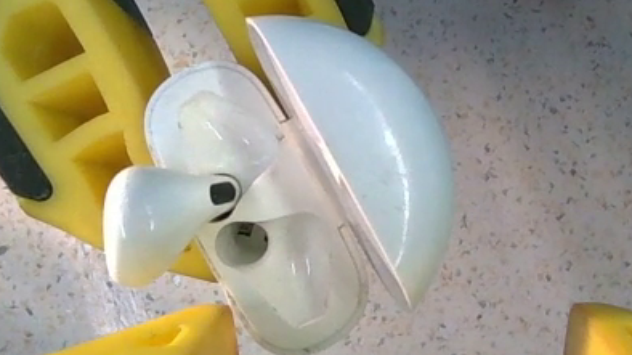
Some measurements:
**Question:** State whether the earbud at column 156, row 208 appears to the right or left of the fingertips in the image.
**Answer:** left

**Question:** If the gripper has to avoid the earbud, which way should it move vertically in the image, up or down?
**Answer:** down

